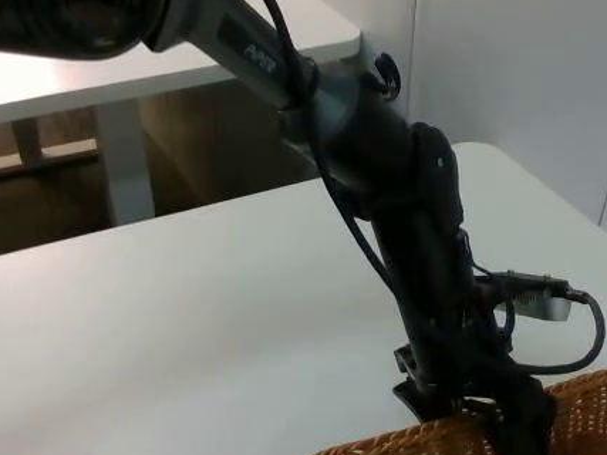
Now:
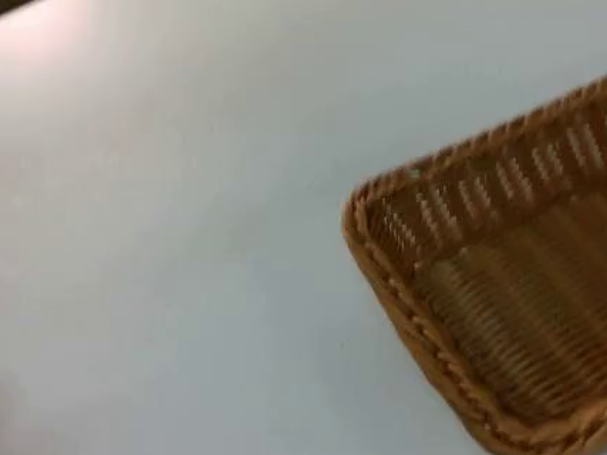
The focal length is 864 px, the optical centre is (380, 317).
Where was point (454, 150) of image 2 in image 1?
[391, 437]
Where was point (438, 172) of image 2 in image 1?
[376, 454]
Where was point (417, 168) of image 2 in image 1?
[360, 448]
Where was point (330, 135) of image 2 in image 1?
[287, 401]
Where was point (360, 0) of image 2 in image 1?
[327, 290]
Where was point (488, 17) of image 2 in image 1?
hidden
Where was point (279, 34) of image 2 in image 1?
[256, 307]
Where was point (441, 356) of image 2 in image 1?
out of view
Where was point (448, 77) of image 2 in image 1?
[391, 367]
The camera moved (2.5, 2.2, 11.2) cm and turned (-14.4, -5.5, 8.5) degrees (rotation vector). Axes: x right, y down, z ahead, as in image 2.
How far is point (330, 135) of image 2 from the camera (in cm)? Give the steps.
In image 1: (287, 401)
Lens distortion: small
Corrected for the turn = (287, 401) rotated by (14.4, 5.5, -8.5) degrees = (367, 190)
Parallax in y = 190 - 135 = 55 px
Pixels from centre = 190 - 317 = -127 px
Depth = (focal length × move down - pixels from centre × move ahead) / parallax = (864 × 2.2 - (-127) × 11.2) / 55 = (1900.8 - (-1422.4)) / 55 = 3323.2 / 55 = 60.4 cm
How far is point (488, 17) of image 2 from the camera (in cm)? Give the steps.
In image 1: hidden, so can't triangulate
Depth by eye ≈ 66.9 cm
